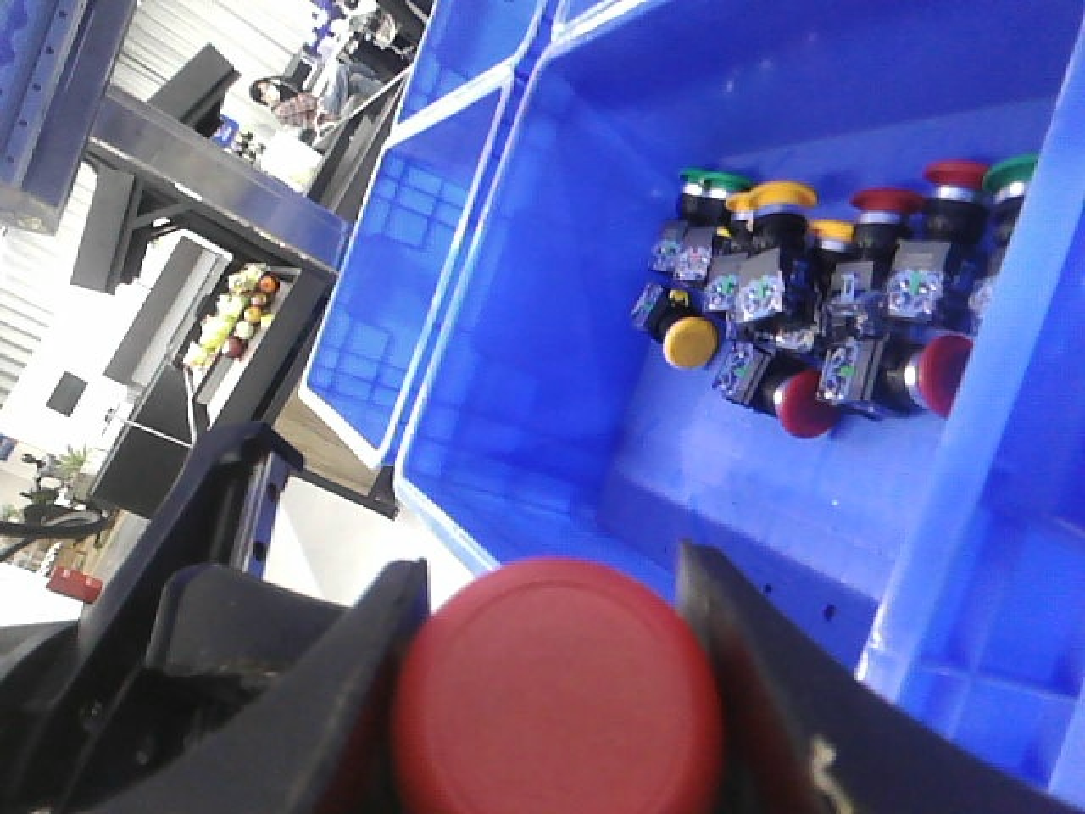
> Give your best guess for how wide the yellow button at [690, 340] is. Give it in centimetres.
That'd be about 4 centimetres.
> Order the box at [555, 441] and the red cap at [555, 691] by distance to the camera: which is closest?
the red cap
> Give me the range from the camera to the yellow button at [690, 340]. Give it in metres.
Estimated at 0.56 metres.
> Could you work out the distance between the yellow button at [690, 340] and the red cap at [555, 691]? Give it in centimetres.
Roughly 49 centimetres in a straight line.
